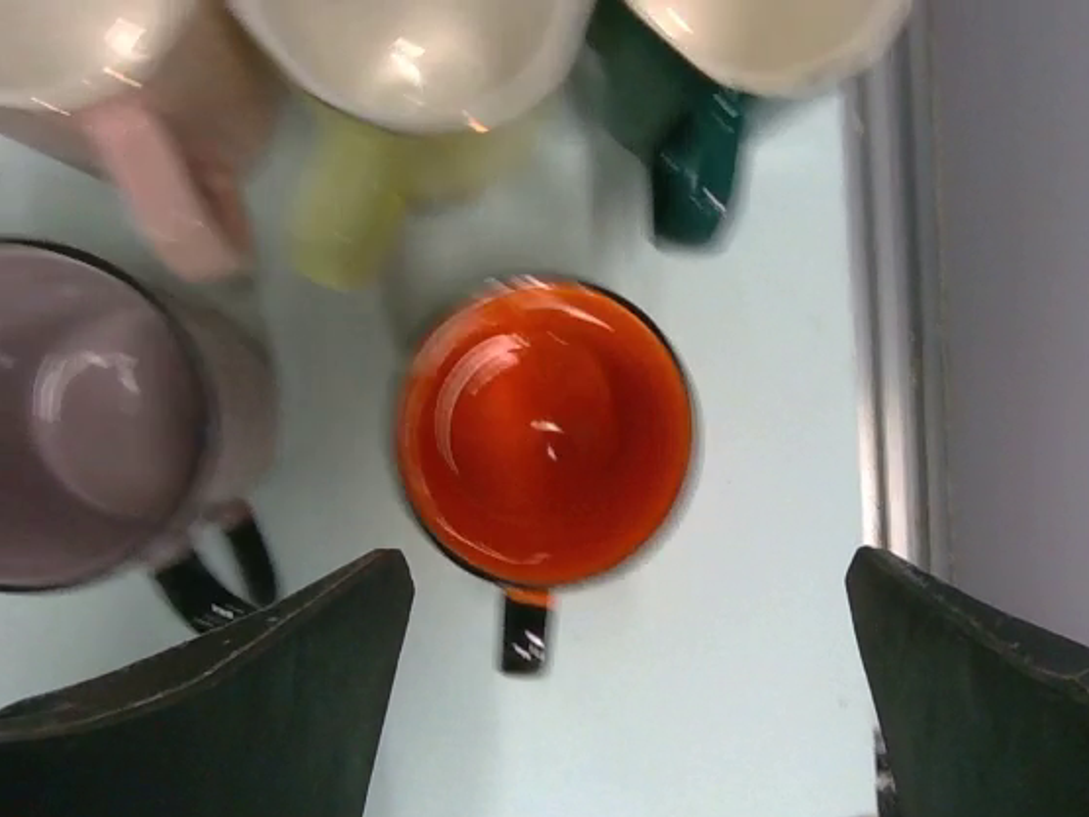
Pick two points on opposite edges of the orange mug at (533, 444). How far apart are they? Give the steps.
Physical size: about 8.9 cm
Edge pixels: (442, 552), (644, 314)
Size in pixels = sqrt((644 - 442)^2 + (552 - 314)^2) = 312 px
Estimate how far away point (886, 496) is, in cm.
33.6
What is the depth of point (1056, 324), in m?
0.29
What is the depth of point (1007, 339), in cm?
31.2
